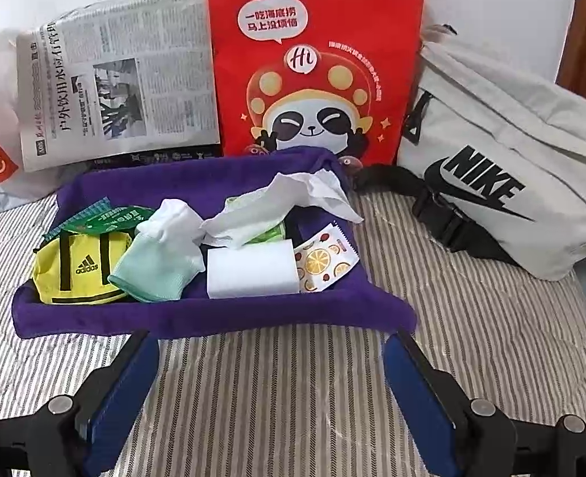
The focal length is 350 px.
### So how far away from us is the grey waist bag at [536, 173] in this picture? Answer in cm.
Looks like 30.1 centimeters.

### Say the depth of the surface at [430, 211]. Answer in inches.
15.2 inches or so.

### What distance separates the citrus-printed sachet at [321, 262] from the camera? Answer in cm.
Around 32.9 centimeters.

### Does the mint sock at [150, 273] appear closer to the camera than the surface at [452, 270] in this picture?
yes

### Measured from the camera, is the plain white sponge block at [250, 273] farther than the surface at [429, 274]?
no

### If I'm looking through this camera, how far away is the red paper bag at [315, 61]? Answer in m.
0.352 meters, roughly.

